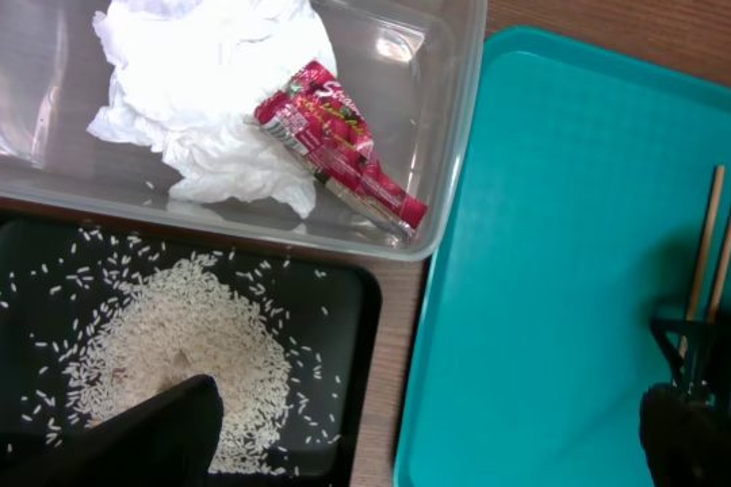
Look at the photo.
Operator: If the end effector travels 30 cm straight along where it's pointed, does it stop short of the black tray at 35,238? Answer yes or no.
Robot: no
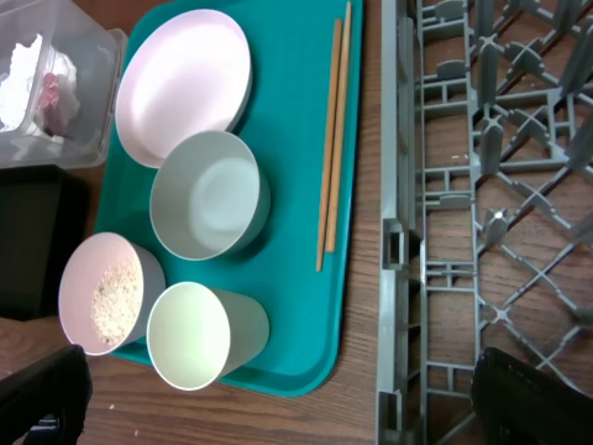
Operator: If the end effector travels 33 cm straight along where it's pointed, does it stop short of the cup at 206,338? Answer yes or no.
Robot: no
